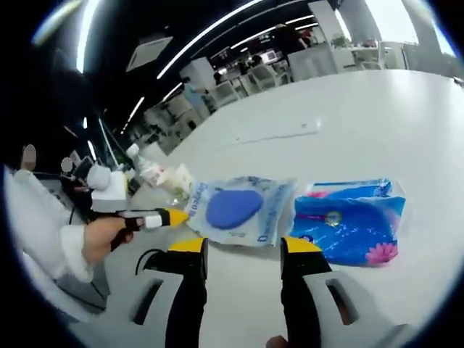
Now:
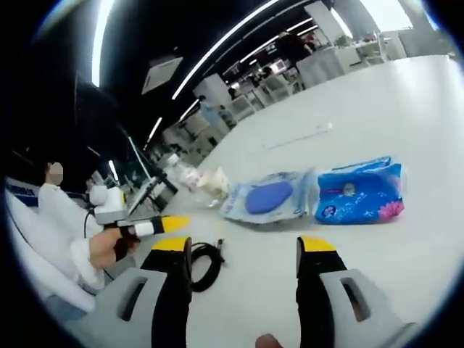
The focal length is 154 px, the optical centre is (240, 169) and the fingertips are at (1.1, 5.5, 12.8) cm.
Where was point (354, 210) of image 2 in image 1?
[336, 247]
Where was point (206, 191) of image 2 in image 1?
[166, 189]
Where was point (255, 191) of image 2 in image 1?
[219, 195]
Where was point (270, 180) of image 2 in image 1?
[238, 185]
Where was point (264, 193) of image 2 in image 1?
[229, 202]
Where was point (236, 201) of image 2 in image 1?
[199, 207]
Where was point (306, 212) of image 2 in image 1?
[272, 244]
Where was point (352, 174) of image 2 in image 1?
[340, 200]
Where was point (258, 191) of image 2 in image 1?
[222, 196]
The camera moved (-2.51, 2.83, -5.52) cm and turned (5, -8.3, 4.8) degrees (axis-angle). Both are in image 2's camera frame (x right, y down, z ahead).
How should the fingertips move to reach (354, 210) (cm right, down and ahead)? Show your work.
Match in image 1: (336, 247)
Lens distortion: too large to triangulate
Estimated depth ≈ 15.5 cm
Right of the camera ≈ 14.9 cm
Down from the camera ≈ 5.4 cm
Offset = (right, down, depth) - fingertips = (14.9, 5.4, 15.5) - (1.1, 5.5, 12.8) = (13.8, -0.1, 2.7) cm
Would closing now pinch that exact spot? no
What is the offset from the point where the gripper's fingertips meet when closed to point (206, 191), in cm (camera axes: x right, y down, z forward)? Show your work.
Match in image 1: (166, 189)
Lens distortion: too large to triangulate
Estimated depth ≈ 35.9 cm
Right of the camera ≈ -8.1 cm
Down from the camera ≈ 5.1 cm
Offset = (right, down, depth) - fingertips = (-8.1, 5.1, 35.9) - (1.1, 5.5, 12.8) = (-9.2, -0.4, 23.1) cm
Would closing now pinch that exact spot? no
